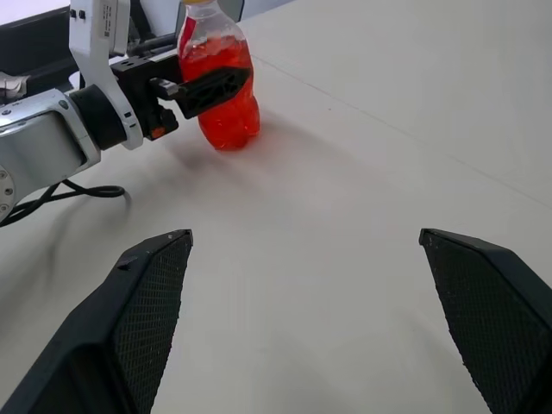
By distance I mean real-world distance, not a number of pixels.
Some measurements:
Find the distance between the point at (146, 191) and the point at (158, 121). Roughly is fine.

approximately 3 in

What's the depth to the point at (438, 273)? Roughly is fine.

approximately 4 in

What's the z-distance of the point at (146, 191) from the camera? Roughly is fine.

approximately 13 in

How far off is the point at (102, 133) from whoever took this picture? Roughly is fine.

approximately 11 in

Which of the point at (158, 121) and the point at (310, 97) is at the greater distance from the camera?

the point at (310, 97)

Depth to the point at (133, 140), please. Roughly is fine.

approximately 11 in

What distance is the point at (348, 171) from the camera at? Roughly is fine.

approximately 12 in

